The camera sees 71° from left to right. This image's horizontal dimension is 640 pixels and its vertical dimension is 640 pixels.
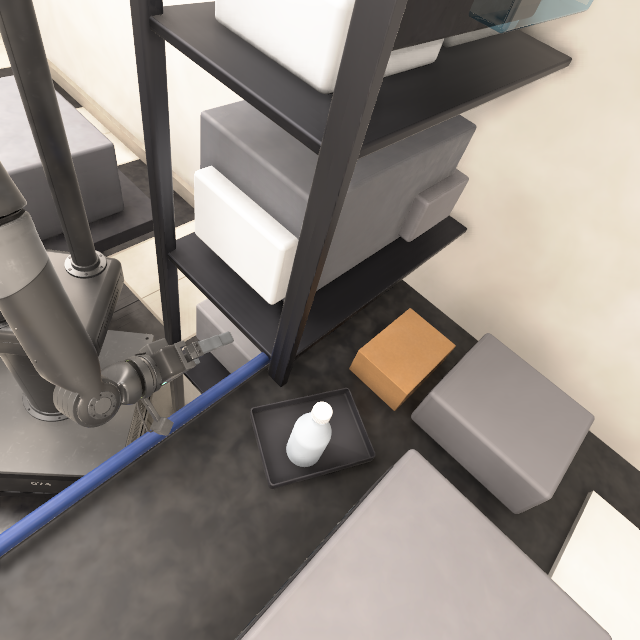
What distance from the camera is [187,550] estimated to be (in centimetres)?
73.8

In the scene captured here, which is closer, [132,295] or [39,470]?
[39,470]

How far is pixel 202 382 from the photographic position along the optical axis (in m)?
1.419

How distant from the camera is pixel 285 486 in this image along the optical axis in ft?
2.739

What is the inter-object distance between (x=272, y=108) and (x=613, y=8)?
0.813 metres

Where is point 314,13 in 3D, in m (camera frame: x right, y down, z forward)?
(-0.007, -0.393, 0.569)

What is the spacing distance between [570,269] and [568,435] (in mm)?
534

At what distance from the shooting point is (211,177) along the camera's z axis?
927mm

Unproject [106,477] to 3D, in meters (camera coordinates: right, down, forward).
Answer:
(-0.362, 0.267, 0.752)

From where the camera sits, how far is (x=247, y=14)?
2.116ft

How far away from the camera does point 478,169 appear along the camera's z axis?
1.259 m

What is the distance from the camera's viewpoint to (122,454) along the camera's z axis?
769 mm

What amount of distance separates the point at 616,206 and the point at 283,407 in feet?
3.033

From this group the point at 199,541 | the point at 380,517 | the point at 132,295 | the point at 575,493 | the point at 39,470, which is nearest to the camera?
the point at 380,517

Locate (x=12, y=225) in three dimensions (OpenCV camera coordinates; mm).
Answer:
(-340, -104, 490)

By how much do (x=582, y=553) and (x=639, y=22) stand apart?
1.055 m

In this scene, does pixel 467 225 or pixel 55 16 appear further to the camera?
pixel 55 16

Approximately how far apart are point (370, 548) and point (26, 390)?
3.513 feet

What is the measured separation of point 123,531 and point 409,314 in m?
0.727

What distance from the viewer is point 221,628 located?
0.685m

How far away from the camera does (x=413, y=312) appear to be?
3.499 ft

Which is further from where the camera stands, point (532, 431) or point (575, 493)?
point (575, 493)

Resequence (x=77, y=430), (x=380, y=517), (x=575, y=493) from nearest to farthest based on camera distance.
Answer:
(x=380, y=517) → (x=575, y=493) → (x=77, y=430)
